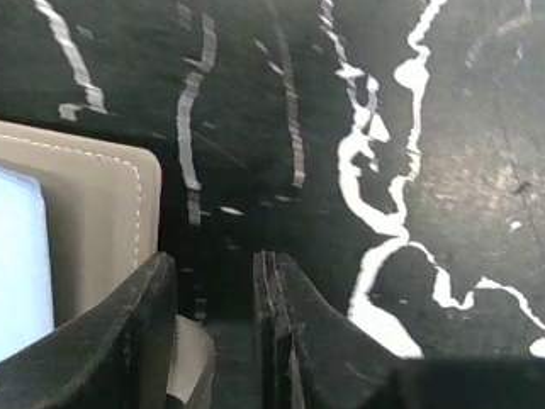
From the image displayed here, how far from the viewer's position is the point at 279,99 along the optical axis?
16.6cm

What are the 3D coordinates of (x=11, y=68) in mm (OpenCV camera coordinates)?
(-68, -35, 170)

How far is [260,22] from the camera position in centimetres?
16.1

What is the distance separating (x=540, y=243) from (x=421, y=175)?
0.116ft

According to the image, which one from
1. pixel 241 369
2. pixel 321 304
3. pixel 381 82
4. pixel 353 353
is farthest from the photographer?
pixel 241 369

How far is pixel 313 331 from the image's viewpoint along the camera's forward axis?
0.312 ft

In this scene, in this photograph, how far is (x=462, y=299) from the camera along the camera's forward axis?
7.03 inches

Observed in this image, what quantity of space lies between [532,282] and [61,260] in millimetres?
123

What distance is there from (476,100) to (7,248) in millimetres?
123

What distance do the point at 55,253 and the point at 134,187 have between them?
0.03 metres

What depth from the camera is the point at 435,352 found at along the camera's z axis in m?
0.18

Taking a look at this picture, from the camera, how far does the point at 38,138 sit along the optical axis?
16.9cm

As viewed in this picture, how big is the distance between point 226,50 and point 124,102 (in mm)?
30

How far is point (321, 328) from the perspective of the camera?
97 millimetres

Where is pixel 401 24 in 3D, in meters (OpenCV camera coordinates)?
(0.030, -0.043, 0.158)

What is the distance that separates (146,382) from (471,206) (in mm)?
99

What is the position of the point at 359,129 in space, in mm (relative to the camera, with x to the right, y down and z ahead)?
(21, -19, 167)

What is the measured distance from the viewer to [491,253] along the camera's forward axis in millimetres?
174

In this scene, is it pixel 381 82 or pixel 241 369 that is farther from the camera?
pixel 241 369

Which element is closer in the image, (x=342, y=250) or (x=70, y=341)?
(x=70, y=341)

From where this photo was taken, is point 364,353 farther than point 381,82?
No

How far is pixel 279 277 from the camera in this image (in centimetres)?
12.3

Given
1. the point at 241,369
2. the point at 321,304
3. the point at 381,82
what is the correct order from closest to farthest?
the point at 321,304, the point at 381,82, the point at 241,369
